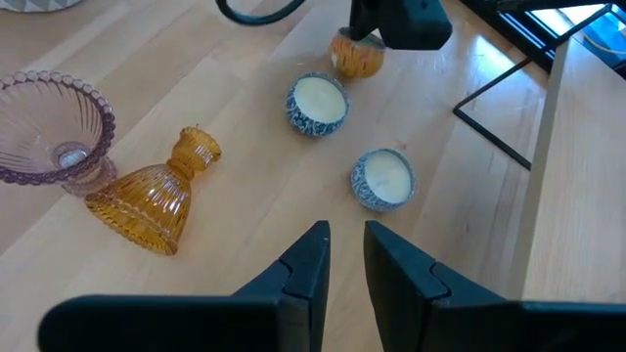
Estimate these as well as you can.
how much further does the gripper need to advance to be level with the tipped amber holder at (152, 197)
I'd say 4.0 inches.

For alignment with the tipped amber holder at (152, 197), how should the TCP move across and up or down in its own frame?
The sideways and vertical offset from the gripper's axis to the tipped amber holder at (152, 197) is 4.9 inches left and 1.2 inches down.

